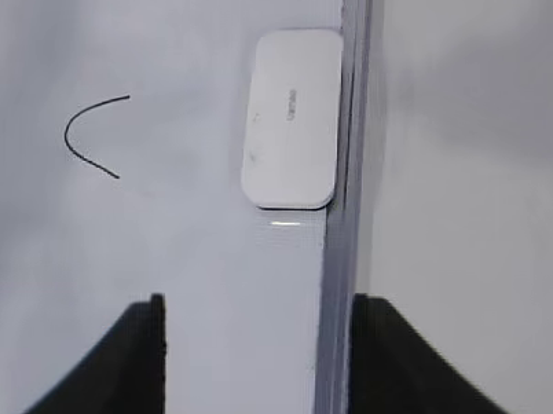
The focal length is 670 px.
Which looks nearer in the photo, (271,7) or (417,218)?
(417,218)

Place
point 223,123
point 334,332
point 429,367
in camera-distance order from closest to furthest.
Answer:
point 429,367 → point 334,332 → point 223,123

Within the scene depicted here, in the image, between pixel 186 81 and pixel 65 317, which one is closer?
pixel 65 317

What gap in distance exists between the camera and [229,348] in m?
0.425

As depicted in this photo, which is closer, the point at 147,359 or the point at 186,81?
the point at 147,359

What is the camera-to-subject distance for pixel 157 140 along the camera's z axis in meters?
0.491

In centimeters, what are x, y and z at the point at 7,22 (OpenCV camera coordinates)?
(-22.2, -15.2, 55.5)

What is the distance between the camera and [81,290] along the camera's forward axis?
45.6cm

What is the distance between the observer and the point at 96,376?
8.9 centimetres

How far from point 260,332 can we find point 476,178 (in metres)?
0.176

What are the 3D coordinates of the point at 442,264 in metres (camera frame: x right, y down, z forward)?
(0.106, 0.037, 0.437)

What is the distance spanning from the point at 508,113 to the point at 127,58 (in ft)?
0.934

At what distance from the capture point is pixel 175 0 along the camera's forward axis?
21.13 inches

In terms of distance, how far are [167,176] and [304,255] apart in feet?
0.381

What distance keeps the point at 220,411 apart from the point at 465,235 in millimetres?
191

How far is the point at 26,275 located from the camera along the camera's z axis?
46.7 cm

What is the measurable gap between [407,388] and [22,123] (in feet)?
1.591

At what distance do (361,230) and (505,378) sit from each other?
0.126m

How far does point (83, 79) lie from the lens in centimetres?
52.2

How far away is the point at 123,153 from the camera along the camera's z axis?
19.34 inches

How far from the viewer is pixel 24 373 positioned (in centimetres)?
44.0

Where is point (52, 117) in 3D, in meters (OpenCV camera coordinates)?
(-0.171, -0.068, 0.513)

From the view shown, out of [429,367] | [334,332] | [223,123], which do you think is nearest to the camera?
[429,367]
